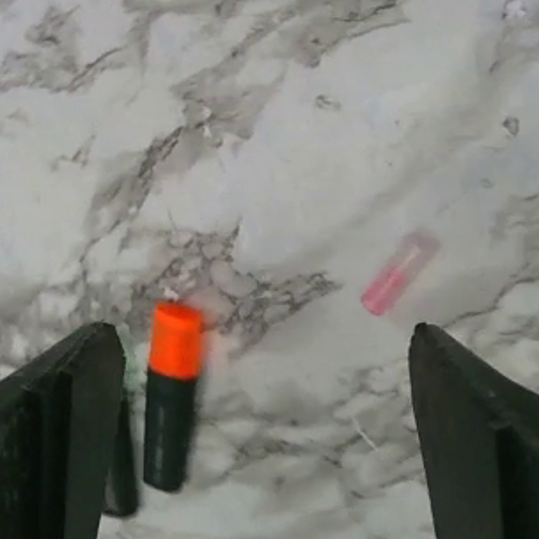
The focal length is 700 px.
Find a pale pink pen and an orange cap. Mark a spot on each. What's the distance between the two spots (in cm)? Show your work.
Pale pink pen: pixel (417, 249), depth ≈ 31.0 cm
Orange cap: pixel (176, 327), depth ≈ 34.6 cm
Offset across the image ≈ 12.0 cm
Depth offset = 34.6 - 31.0 = 3.6 cm
Distance = √(offset across the image² + depth offset²) = √(12.0² + 3.6²) = 12.5 cm
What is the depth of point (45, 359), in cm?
12.0
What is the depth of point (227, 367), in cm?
35.9
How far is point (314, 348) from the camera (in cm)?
33.9
